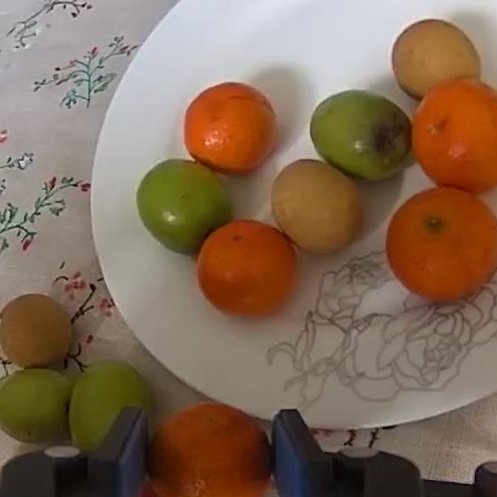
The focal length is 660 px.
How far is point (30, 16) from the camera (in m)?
0.375
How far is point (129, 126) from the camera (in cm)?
25.9
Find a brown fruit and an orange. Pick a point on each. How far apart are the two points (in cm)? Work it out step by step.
Brown fruit: pixel (314, 200), depth ~ 18.9 cm
Orange: pixel (466, 140), depth ~ 16.9 cm
Difference across the image ~ 4.3 cm
Depth difference = 18.9 - 16.9 = 2.0 cm
Total distance = sqrt(difference across the image**2 + depth difference**2) = sqrt(4.3**2 + 2.0**2) = 4.7 cm
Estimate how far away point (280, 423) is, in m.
0.125
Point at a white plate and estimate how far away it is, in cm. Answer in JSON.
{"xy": [300, 18], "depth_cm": 24.6}
